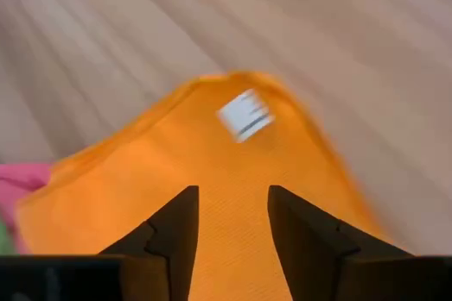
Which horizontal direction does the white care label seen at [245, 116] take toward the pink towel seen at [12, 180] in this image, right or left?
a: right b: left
b
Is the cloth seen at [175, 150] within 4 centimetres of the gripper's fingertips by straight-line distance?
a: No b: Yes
a
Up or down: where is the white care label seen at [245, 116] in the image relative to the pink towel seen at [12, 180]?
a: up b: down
a
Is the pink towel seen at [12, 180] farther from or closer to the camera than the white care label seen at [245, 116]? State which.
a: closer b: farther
b
